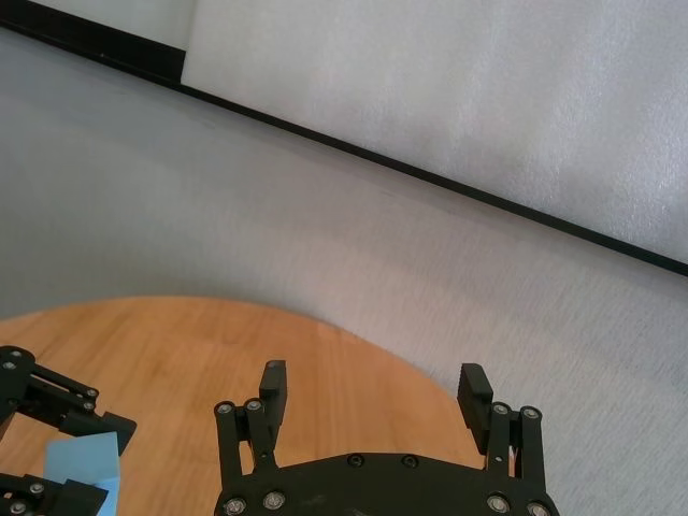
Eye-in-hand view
the spot at pixel (x=86, y=24) depth from viewpoint (centimeters) ... 66
the spot at pixel (x=86, y=24) distance from the spot at pixel (x=42, y=321) (centimeters) ... 49
camera-to-spot at pixel (x=564, y=263) distance (centimeters) ... 47
the spot at pixel (x=670, y=496) camera distance (centimeters) ... 48
the spot at pixel (x=403, y=395) distance to camera (centimeters) ... 51
